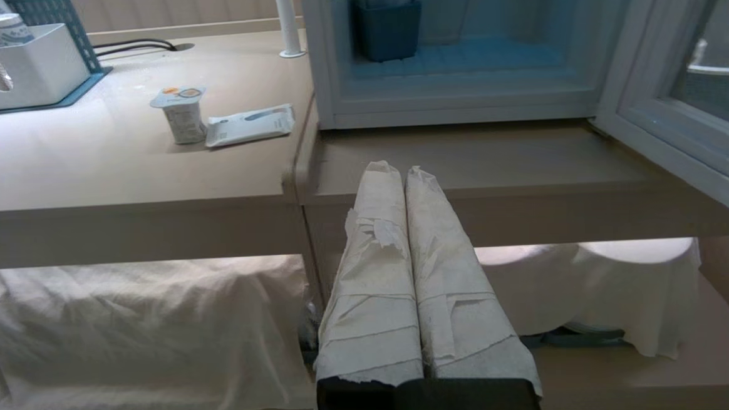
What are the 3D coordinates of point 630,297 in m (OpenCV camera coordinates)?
(0.458, 0.158, 0.695)

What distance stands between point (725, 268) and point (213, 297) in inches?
41.79

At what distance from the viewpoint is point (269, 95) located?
0.677 meters

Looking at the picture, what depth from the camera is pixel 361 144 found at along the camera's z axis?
0.524m

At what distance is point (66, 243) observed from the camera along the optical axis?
0.502 m

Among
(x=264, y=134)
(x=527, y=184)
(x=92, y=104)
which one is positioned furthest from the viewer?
(x=92, y=104)

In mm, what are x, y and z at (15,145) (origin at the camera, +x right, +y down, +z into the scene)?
(-514, -87, 603)

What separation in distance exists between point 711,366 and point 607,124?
627 mm

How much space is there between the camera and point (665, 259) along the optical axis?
65.9 cm

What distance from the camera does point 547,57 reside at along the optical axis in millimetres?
570

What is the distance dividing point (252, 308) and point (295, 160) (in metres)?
0.386

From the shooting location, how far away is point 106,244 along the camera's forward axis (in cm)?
50.4

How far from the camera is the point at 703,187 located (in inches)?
14.66

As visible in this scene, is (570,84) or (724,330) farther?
(724,330)

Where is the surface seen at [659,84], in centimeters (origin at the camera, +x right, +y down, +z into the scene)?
(29.9, -12.2, 41.1)

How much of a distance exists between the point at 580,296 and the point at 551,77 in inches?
15.63

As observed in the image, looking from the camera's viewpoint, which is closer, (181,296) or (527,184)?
(527,184)

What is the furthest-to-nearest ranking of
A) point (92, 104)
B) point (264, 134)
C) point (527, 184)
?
point (92, 104), point (264, 134), point (527, 184)

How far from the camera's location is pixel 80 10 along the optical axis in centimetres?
97.1

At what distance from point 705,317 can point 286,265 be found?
2.871ft

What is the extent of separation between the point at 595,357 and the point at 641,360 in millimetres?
86

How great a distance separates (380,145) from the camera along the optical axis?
52.1 centimetres

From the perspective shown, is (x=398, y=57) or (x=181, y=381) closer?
(x=398, y=57)
